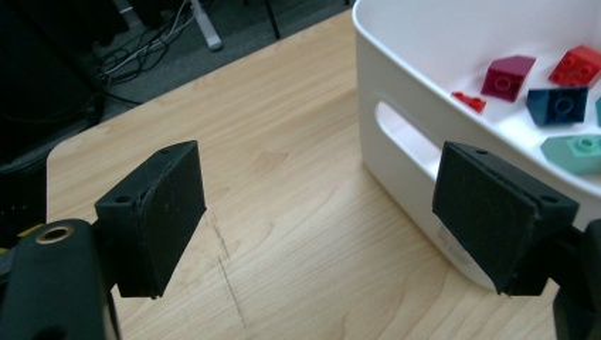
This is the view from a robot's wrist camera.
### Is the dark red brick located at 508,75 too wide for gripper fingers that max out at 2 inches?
no

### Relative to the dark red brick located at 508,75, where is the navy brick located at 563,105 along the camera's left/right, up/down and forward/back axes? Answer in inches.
right: 1.5 inches, down: 1.2 inches, back: 0.6 inches

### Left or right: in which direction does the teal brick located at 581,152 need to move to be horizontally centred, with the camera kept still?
left

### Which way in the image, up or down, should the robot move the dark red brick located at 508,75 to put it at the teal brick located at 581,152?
down

